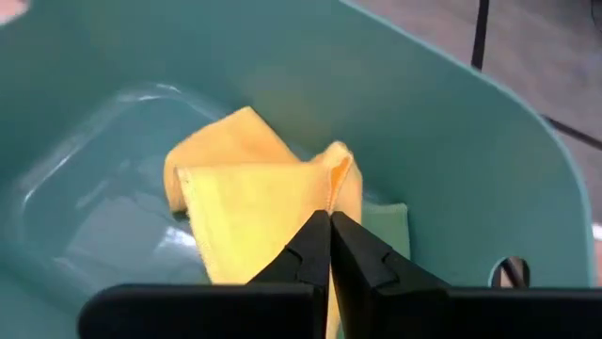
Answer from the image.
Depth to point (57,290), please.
16.8 centimeters
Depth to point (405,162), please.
20.5 centimeters
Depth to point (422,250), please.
18.7 centimeters
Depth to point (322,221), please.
9.3 centimeters
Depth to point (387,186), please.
22.6 centimeters
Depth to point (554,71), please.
201.0 centimeters
